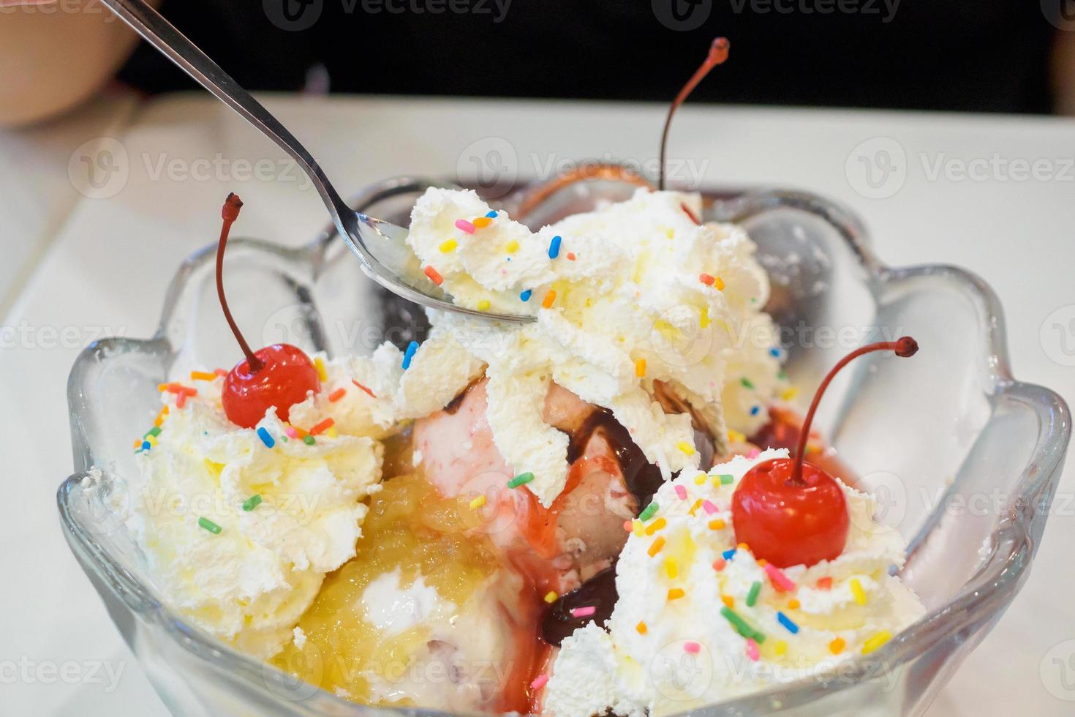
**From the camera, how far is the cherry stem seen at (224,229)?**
Approximately 11.1 inches.

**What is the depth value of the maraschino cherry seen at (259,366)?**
Approximately 11.3 inches.

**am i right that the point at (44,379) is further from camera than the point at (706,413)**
Yes.

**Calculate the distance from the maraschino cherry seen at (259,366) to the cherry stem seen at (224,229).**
Approximately 1.1 inches.

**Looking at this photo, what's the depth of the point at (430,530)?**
Approximately 11.3 inches.

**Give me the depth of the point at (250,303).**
Approximately 13.3 inches.

